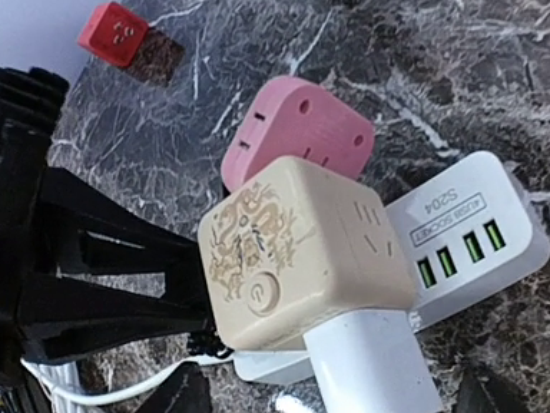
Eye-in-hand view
Input: If this photo were mirrored left-to-right, would the beige cube adapter at x=300, y=251 then appear to the right of the white socket strip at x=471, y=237?
Output: yes
Input: Were the white socket strip exchanged with an item placed at the very middle of the picture, in which direction, left or right, would the item be carried?
Output: right
